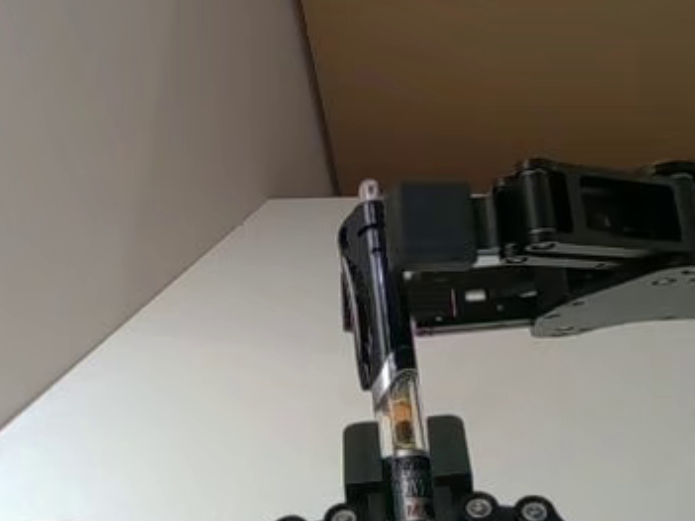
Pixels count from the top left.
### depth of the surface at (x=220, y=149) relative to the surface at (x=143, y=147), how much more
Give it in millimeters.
107 millimeters

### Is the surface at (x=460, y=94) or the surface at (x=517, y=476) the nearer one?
the surface at (x=517, y=476)

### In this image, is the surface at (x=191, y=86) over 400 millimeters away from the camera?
yes

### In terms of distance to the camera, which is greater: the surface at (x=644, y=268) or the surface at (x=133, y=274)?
the surface at (x=133, y=274)

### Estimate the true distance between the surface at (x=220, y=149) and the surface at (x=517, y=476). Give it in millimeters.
492 millimeters

